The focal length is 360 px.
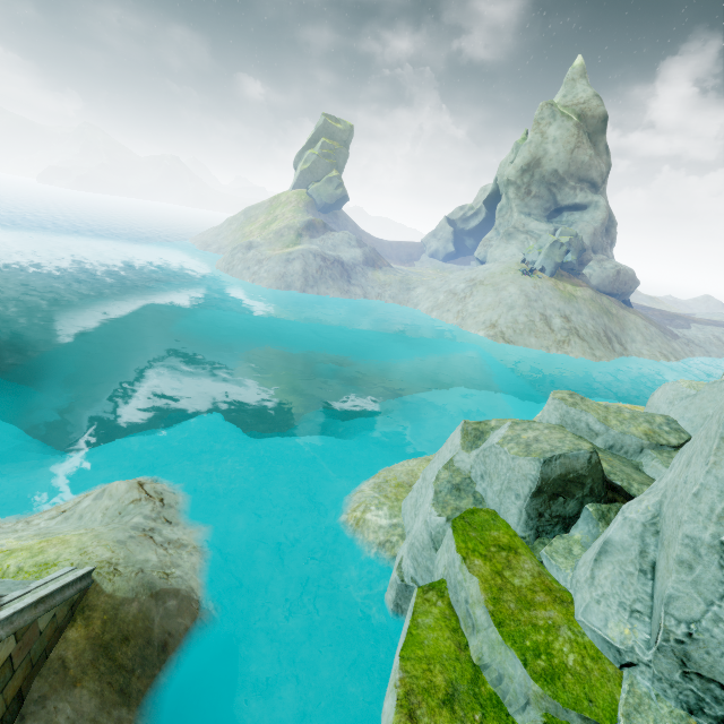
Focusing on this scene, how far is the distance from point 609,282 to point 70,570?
5161cm

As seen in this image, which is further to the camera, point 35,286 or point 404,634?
point 35,286

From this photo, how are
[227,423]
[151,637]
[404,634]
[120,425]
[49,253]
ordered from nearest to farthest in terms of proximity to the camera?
[404,634]
[151,637]
[227,423]
[120,425]
[49,253]

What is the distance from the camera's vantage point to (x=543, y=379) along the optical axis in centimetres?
3259

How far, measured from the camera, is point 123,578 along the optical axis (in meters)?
7.02

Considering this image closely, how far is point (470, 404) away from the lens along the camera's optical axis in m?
22.4

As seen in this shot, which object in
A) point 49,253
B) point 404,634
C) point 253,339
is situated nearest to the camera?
point 404,634

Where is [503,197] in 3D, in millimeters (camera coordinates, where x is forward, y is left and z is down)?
(52750, -20688, -23985)

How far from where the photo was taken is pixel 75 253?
61.3 metres

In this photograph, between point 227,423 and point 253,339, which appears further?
point 253,339

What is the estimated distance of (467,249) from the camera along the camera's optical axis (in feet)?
221

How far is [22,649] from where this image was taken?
5.02 metres

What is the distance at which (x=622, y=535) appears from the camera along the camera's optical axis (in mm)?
5336

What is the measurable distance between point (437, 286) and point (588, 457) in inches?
1554

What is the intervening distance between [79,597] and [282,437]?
9166 millimetres

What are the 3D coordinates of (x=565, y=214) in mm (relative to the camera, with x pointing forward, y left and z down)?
(48656, -27293, -19843)

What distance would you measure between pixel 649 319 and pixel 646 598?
53376 mm

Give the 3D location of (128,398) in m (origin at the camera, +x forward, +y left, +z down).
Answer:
(27.22, 17.56, 2.76)

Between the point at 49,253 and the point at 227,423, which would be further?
the point at 49,253

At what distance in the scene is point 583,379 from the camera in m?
33.3

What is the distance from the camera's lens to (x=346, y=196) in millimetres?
66375

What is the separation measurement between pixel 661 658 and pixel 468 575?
2.53 m

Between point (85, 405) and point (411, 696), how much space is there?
2851 centimetres
